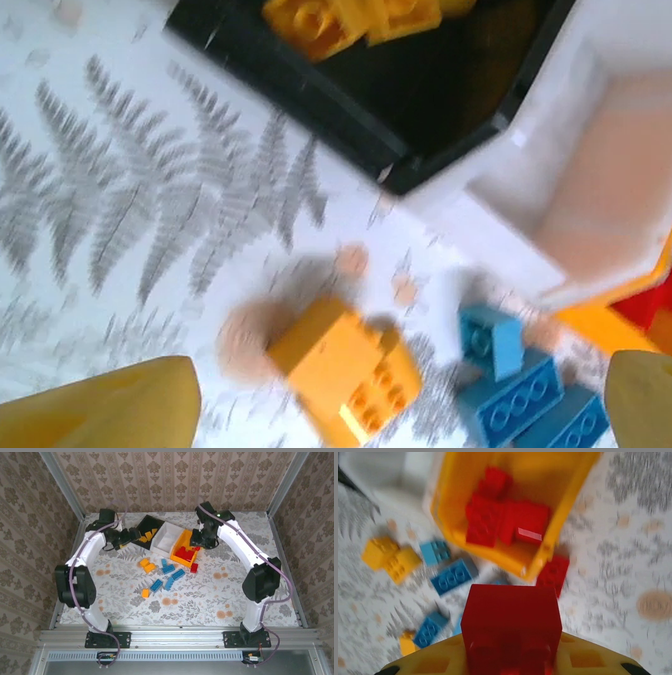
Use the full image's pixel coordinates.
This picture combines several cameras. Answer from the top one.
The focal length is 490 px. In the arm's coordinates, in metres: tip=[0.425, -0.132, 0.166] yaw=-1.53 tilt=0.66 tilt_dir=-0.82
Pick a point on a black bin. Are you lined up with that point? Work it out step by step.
Black bin: at (478, 69)
Going straight down, the gripper lands at: (233, 262)
Offset right in the image ~ 0.100 m
Offset up in the image ~ 0.086 m
Image right, in the arm's axes = (cos(yaw), sin(yaw)) = (cos(-1.53), sin(-1.53)) = (0.041, -0.999)
Image up, in the arm's axes = (-sin(yaw), cos(yaw)) = (0.999, 0.041)
Move = offset right * image right + offset up * image up = 0.100 * (0.041, -0.999) + 0.086 * (0.999, 0.041) = (0.090, -0.096) m
Goal = tip + move = (0.425, -0.132) + (0.090, -0.096) = (0.515, -0.228) m
Distance to move = sqrt(0.090**2 + (-0.096)**2) = 0.132 m
Lined up (within 0.02 m)? 0.132 >= 0.02, so no
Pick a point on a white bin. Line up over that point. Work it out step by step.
White bin: at (615, 144)
Going straight down, the gripper lands at: (233, 262)
Offset right in the image ~ 0.214 m
Offset up in the image ~ 0.054 m
Image right, in the arm's axes = (cos(yaw), sin(yaw)) = (cos(-1.53), sin(-1.53)) = (0.041, -0.999)
Image up, in the arm's axes = (-sin(yaw), cos(yaw)) = (0.999, 0.041)
Move = offset right * image right + offset up * image up = 0.214 * (0.041, -0.999) + 0.054 * (0.999, 0.041) = (0.063, -0.212) m
Goal = tip + move = (0.425, -0.132) + (0.063, -0.212) = (0.488, -0.344) m
Distance to move = sqrt(0.063**2 + (-0.212)**2) = 0.221 m
Lined up already (within 0.02 m)? 0.221 >= 0.02, so no
